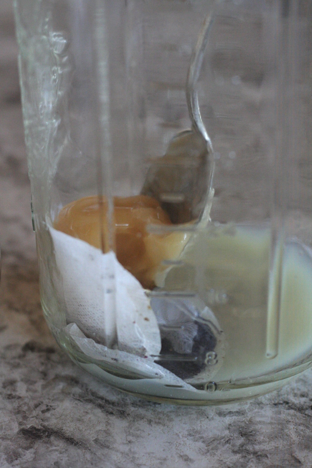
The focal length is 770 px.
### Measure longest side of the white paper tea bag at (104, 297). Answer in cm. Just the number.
6

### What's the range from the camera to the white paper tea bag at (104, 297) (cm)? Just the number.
28

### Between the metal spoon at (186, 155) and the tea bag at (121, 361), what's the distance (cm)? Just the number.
8

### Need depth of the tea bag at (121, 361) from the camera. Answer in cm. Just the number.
28

